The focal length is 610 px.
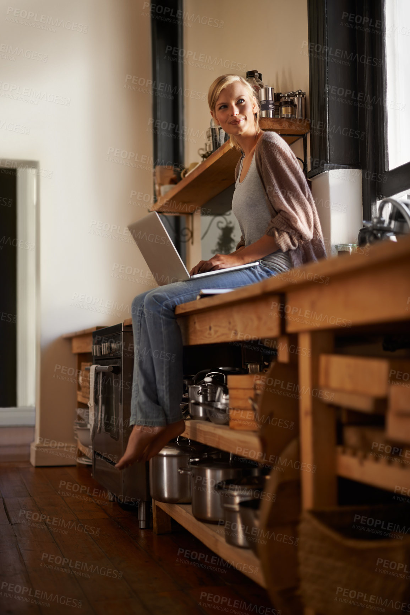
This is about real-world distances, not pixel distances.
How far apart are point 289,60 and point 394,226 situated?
1325mm

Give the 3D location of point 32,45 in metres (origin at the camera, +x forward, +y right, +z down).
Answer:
(3.88, -1.10, -1.67)

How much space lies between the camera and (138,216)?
155 inches

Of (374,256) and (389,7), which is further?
(389,7)

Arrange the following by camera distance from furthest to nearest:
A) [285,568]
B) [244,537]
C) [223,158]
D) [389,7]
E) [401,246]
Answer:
1. [223,158]
2. [389,7]
3. [244,537]
4. [285,568]
5. [401,246]

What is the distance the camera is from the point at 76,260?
3.82 metres

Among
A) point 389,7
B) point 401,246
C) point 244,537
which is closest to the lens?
point 401,246

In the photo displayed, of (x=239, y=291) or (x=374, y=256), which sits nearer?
(x=374, y=256)

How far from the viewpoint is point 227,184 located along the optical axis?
317 centimetres

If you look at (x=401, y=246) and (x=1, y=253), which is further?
(x=1, y=253)

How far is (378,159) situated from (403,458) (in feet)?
4.61

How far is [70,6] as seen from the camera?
13.0 feet

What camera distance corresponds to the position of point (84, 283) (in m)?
3.81

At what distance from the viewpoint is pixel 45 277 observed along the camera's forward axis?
3756 mm

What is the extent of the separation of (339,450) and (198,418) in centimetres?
82

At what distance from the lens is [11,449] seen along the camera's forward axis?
3.85m

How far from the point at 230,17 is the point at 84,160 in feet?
4.17

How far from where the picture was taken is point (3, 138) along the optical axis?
3789 mm

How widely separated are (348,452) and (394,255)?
423 millimetres

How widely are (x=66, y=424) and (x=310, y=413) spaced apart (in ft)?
9.36

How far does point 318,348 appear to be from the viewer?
1.13 meters

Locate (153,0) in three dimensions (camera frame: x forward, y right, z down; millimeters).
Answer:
(4078, -349, -2064)

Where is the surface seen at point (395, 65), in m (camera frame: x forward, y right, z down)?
(2.07, 0.65, -0.83)
